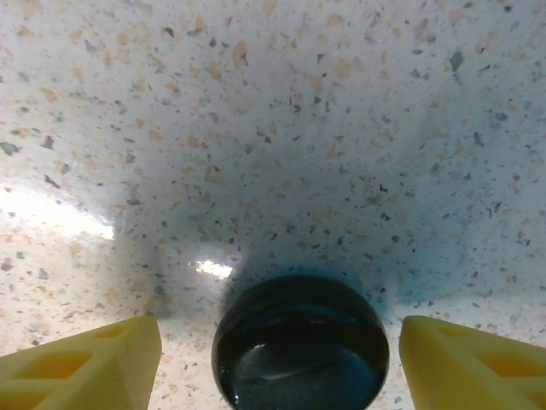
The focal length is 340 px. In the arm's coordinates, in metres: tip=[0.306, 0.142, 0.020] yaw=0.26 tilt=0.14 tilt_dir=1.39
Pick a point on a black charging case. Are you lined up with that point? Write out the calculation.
Black charging case: at (299, 342)
Going straight down, the gripper lands at: (279, 332)
Error right in the picture ≈ 0.003 m
Error up in the picture ≈ 0.005 m, ignoring height (the point only appears below the landing spot because of the viewpoint)
Picture right, in the arm's axes = (cos(yaw), sin(yaw)) = (cos(0.26), sin(0.26)) = (0.966, 0.257)
Picture up, in the arm's axes = (-sin(yaw), cos(yaw)) = (-0.257, 0.966)
Move = error right × picture right + error up × picture up = 0.003 × (0.966, 0.257) + 0.005 × (-0.257, 0.966) = (0.002, 0.006) m
New position = tip + move = (0.306, 0.142) + (0.002, 0.006) = (0.308, 0.148) m
Distance to move = √(0.002² + 0.006²) = 0.006 m
Lined up (within 0.02 m)? 0.006 < 0.02, so yes
